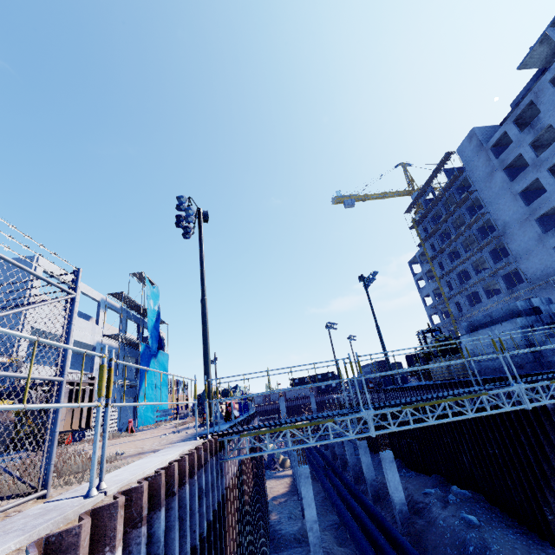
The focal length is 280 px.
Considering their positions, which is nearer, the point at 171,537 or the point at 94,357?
the point at 171,537

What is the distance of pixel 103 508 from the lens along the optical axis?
231cm

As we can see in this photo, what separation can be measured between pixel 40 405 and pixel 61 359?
5.25 ft

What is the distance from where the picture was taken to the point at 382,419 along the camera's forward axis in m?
27.3

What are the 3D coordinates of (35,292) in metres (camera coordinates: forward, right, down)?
(18.11, -15.76, 0.99)

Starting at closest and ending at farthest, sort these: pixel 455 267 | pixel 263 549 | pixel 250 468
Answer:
pixel 250 468
pixel 263 549
pixel 455 267

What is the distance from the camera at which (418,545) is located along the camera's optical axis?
44.7ft

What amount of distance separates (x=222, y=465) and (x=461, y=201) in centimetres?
5040

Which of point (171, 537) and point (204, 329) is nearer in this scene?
point (171, 537)

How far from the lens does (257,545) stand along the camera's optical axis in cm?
1110

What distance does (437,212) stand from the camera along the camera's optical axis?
52656 millimetres

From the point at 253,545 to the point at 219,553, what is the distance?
6.40 metres

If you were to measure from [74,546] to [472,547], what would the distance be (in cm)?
1681

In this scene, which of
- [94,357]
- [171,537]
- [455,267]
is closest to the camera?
[171,537]

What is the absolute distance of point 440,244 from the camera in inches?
2013

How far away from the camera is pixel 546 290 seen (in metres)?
33.4

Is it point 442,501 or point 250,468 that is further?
point 442,501

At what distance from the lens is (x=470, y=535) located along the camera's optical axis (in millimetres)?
12031

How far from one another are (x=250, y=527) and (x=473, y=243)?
5462 cm

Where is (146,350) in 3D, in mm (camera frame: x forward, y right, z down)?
(29562, -13904, 7806)

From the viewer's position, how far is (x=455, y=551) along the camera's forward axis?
40.3 ft

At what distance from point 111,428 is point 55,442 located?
57.9 feet

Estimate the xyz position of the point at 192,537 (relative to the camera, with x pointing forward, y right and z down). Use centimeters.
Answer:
(420, -128, 393)
